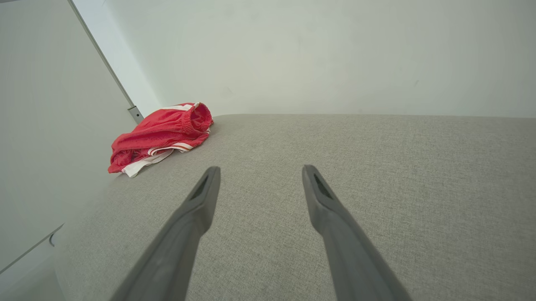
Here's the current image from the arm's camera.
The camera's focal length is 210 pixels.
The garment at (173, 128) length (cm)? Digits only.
26
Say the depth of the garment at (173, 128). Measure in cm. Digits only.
40
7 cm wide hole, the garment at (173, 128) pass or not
No.
